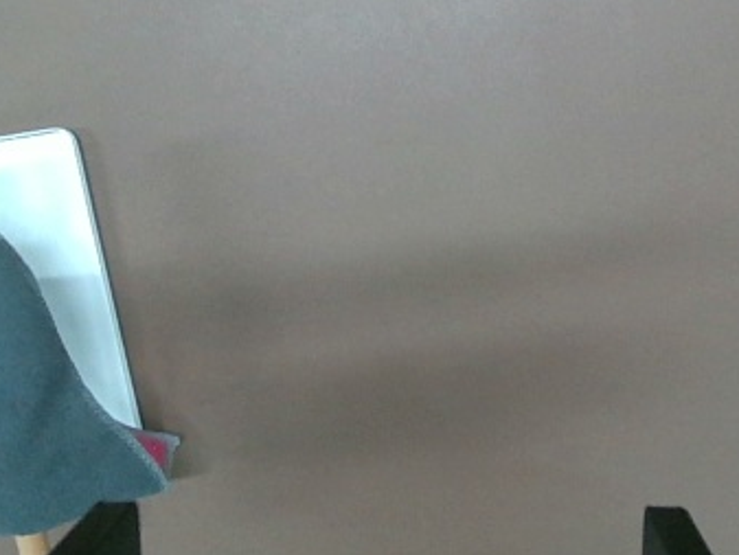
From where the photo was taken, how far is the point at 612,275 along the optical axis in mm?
539

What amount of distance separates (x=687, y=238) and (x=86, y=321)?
15.36 inches

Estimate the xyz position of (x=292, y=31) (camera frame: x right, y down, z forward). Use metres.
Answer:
(-0.047, -0.152, 0.521)

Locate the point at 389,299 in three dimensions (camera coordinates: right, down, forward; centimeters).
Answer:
(1.4, 1.3, 55.4)

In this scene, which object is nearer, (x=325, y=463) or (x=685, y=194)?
(x=685, y=194)

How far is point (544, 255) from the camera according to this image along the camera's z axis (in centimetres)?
54.0

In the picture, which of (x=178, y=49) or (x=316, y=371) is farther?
(x=316, y=371)

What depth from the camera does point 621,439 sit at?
56.4 centimetres

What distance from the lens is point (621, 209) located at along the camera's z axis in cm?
52.9

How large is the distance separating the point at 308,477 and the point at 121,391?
0.439 ft

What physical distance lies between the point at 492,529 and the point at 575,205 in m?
0.227

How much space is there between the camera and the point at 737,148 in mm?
515

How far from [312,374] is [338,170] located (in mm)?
135

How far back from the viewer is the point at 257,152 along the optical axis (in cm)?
53.9

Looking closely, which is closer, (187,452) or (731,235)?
(731,235)

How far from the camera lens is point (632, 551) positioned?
0.580 meters

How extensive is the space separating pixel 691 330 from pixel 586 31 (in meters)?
0.205

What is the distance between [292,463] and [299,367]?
67 millimetres

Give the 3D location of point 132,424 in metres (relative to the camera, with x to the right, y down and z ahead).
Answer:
(-0.153, 0.094, 0.581)

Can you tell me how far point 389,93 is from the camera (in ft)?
1.721

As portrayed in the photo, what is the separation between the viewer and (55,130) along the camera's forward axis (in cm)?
54.3
